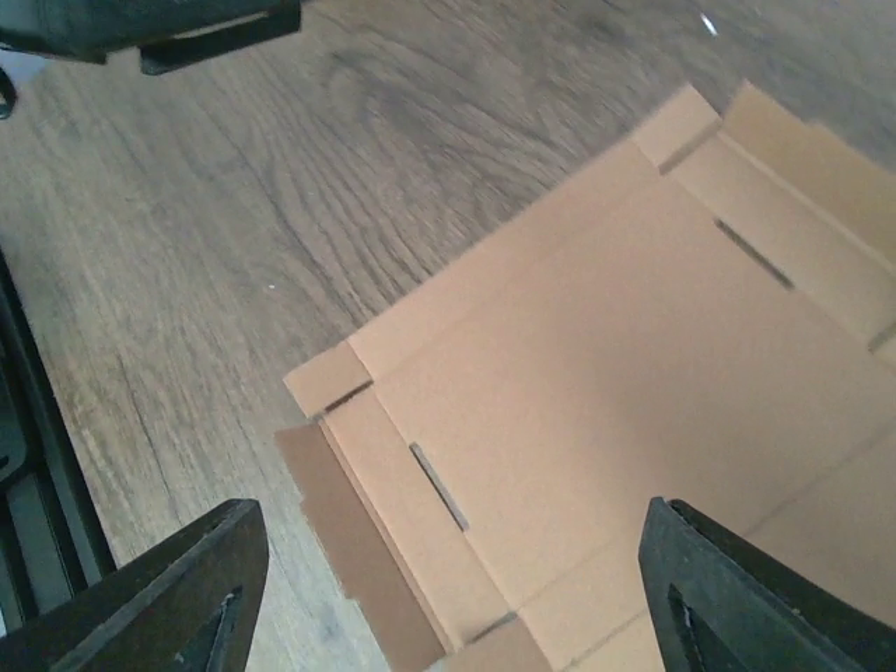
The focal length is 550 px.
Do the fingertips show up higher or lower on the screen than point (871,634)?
Higher.
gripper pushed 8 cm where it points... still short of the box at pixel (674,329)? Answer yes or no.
Yes.
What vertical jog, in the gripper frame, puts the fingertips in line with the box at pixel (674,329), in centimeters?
4.0 cm down.
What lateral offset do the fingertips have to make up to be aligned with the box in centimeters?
11.0 cm to the right.
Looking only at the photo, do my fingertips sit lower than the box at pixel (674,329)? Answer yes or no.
Yes.
